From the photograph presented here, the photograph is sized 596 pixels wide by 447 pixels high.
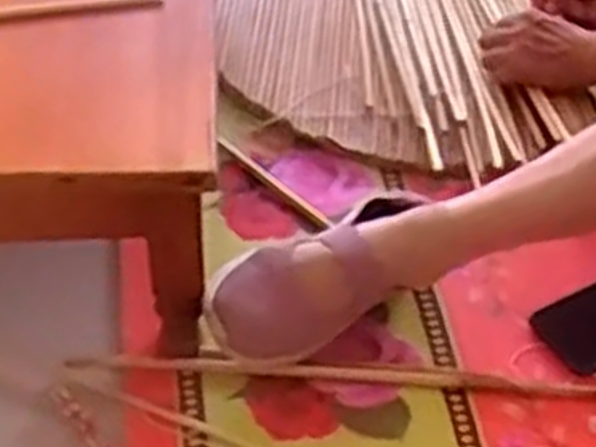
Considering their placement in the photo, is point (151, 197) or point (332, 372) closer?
point (151, 197)

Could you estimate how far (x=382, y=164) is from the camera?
3.646ft

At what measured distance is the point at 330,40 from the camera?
122.2cm

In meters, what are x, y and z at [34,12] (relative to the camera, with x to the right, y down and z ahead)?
(-0.205, -0.165, 0.892)

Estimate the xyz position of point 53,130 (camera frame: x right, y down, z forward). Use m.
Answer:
(-0.178, -0.068, 0.832)

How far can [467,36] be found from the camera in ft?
3.955

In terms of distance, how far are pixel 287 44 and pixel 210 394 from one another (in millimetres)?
454

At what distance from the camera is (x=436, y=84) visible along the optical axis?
45.15 inches

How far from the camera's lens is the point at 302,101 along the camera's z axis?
45.50 inches

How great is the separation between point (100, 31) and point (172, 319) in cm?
23.6

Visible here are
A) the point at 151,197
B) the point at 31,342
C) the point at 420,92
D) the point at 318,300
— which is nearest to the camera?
the point at 151,197

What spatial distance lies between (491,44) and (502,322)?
32.3 centimetres

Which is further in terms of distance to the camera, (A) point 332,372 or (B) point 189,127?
(A) point 332,372

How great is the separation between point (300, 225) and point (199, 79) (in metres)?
0.233

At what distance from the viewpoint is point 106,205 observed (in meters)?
0.811

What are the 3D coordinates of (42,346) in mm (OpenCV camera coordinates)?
(-230, 112, 1024)

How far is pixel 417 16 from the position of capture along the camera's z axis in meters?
1.231

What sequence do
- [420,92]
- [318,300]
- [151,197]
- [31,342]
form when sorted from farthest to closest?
[420,92] → [31,342] → [318,300] → [151,197]

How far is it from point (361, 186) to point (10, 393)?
0.383m

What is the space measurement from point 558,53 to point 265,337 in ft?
1.479

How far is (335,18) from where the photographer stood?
1243mm

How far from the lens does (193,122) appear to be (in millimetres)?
830

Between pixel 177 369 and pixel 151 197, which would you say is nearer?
pixel 151 197
